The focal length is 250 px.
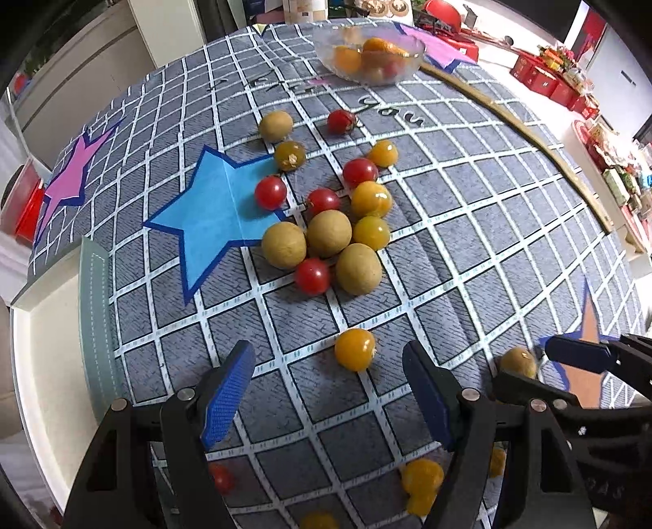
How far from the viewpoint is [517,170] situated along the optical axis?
0.580 feet

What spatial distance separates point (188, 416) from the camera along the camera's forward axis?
62mm

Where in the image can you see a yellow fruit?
(319, 520)

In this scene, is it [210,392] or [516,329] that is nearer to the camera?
[210,392]

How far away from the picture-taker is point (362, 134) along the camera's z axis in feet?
0.598

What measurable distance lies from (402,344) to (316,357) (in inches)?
1.93

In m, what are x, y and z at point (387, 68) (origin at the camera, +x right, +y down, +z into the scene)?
(0.057, -0.202, 0.176)

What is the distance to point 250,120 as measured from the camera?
0.620 ft

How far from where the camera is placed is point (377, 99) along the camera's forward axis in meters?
0.200

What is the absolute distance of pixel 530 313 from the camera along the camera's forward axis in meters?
0.137

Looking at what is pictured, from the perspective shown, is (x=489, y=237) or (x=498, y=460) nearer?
(x=498, y=460)

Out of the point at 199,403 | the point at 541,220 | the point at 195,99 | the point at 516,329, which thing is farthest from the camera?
the point at 195,99

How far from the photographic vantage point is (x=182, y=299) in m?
0.142

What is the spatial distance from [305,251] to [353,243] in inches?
1.12

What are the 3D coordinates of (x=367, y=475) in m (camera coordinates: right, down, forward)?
(0.023, 0.115, 0.111)

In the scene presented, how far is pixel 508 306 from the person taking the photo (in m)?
0.140

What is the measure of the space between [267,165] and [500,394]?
0.224 metres

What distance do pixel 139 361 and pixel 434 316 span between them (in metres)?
0.195

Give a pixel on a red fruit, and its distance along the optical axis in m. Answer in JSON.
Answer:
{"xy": [222, 478], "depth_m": 0.098}
